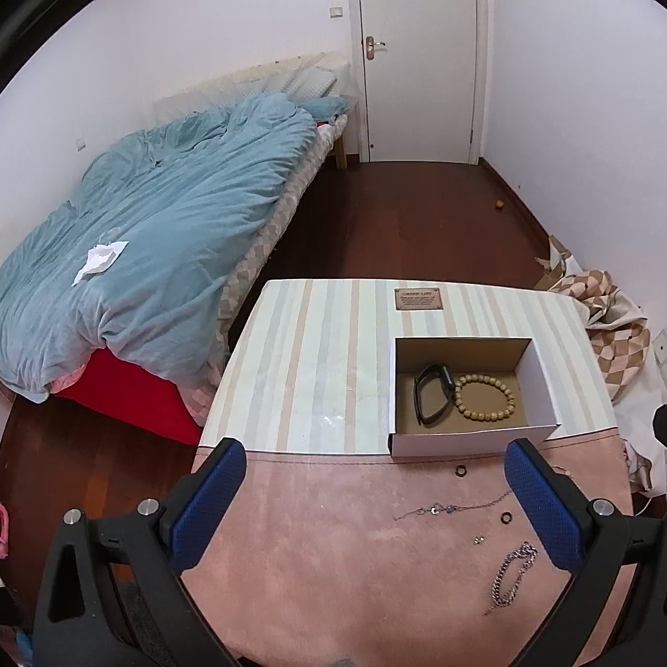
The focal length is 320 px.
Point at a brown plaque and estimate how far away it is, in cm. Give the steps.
Pixel: (412, 297)
Endpoints: (395, 299), (441, 298)
Size in the image = √((441 − 395)² + (299 − 298)²) = 46 px
Real size ≈ 7.4 cm
Depth = focal length × real size / size in the image = 320 × 7.4 / 46 = 51.5 cm
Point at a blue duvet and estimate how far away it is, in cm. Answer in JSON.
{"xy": [190, 188], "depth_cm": 59.2}
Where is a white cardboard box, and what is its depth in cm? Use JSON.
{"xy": [512, 359], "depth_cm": 38.1}
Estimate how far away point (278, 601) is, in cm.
23.7
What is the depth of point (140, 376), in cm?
44.5
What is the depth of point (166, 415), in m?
0.528
